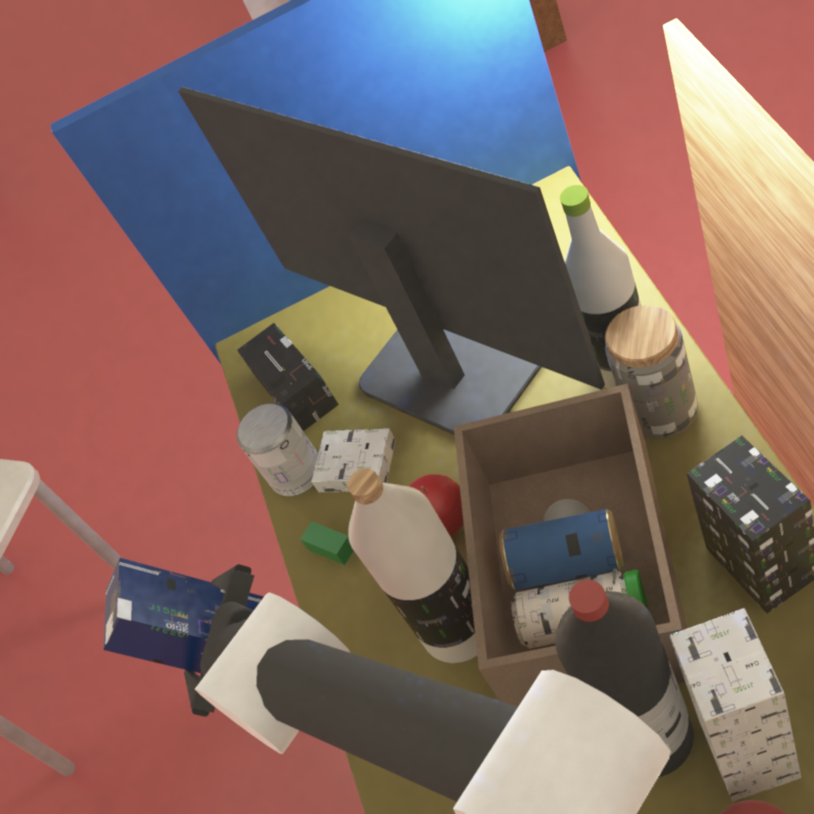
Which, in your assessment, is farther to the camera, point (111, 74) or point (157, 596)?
point (111, 74)

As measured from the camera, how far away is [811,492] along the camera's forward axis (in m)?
2.07

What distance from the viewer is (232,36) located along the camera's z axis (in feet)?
4.68

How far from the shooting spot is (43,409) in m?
2.92

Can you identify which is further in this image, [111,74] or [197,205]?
[111,74]

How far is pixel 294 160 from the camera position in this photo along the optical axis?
136.2cm

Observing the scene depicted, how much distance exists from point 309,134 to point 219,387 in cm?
153.9

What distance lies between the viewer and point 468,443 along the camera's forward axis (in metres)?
1.38

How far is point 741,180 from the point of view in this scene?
1623mm

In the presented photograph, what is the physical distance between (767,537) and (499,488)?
380 mm

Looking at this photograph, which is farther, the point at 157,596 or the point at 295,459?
the point at 295,459

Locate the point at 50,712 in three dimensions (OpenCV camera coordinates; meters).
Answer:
(-0.711, 0.609, 2.401)

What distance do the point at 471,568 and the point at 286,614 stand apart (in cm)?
37.9

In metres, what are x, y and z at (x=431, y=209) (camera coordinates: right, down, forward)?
(0.026, -0.206, 1.259)

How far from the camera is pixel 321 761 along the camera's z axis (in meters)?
2.15

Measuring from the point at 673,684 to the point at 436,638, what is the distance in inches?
11.11

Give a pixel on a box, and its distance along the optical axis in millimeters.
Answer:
(288,376), 1569 millimeters

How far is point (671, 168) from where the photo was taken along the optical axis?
2.71 m
